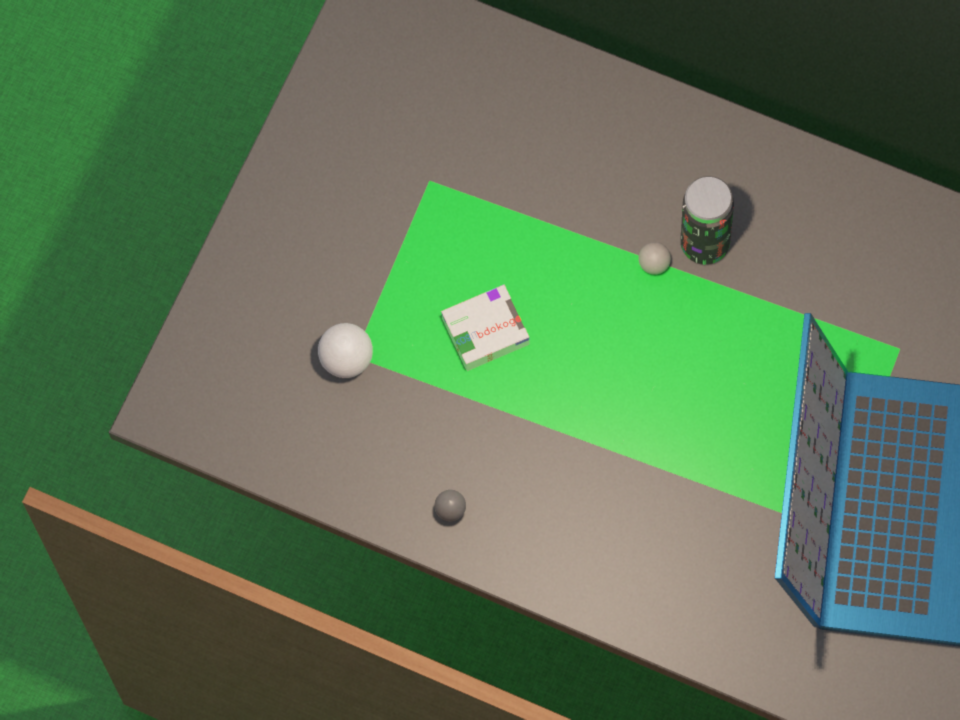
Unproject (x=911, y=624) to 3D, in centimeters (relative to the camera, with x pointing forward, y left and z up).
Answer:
(441.2, -51.3, -31.4)

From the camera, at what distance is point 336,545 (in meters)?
5.328

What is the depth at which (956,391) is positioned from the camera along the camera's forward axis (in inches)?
177.37

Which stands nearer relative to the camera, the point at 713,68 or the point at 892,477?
the point at 892,477

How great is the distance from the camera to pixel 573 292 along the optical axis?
15.005 ft

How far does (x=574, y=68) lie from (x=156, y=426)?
0.696 metres

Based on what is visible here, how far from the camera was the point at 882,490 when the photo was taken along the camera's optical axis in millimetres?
4466

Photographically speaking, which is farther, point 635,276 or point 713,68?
point 713,68

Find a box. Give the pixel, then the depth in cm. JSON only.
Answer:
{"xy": [485, 327], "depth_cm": 453.1}

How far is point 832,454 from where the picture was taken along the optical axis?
445.2cm

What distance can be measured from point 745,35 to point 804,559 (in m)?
0.869

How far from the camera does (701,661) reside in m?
4.418

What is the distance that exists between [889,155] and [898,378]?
622 millimetres

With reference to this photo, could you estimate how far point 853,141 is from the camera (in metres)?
5.064

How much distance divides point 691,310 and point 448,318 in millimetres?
300

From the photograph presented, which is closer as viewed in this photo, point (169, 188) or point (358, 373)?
point (358, 373)

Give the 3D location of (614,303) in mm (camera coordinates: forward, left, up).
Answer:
(4567, -165, 69)

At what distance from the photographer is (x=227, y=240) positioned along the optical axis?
181.48 inches
